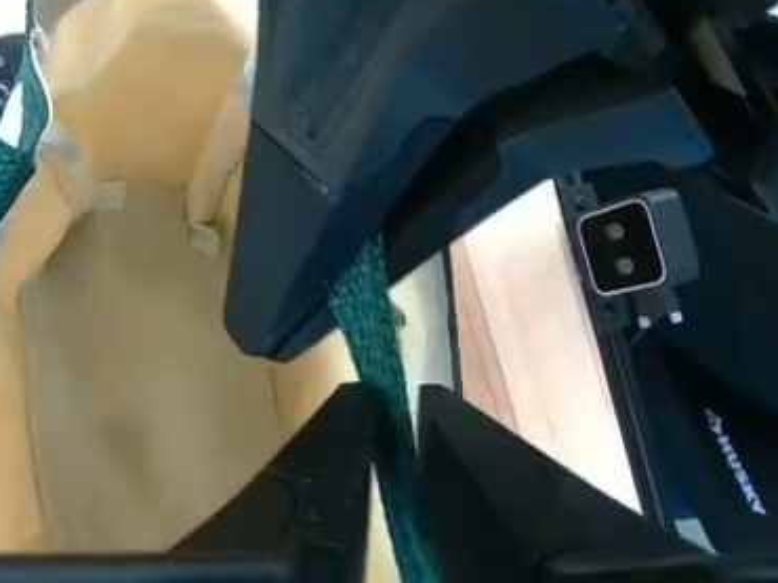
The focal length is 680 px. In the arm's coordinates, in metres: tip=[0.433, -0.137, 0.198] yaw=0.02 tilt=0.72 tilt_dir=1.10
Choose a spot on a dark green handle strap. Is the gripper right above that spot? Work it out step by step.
Dark green handle strap: pixel (373, 320)
Going straight down, the gripper lands at: (187, 457)
Offset right in the image: about -0.007 m (measured in the arm's xy plane; from this camera angle, the point appears right of the landing spot)
Offset up in the image: about 0.013 m
Image right, in the arm's axes = (cos(yaw), sin(yaw)) = (cos(0.02), sin(0.02)) = (1.000, 0.020)
Image up, in the arm's axes = (-sin(yaw), cos(yaw)) = (-0.020, 1.000)
Move = offset right * image right + offset up * image up = -0.007 * (1.000, 0.020) + 0.013 * (-0.020, 1.000) = (-0.007, 0.013) m
Goal = tip + move = (0.433, -0.137) + (-0.007, 0.013) = (0.426, -0.124) m
Distance to move = sqrt((-0.007)^2 + 0.013^2) = 0.015 m
Lined up (within 0.02 m)? 0.015 < 0.02, so yes
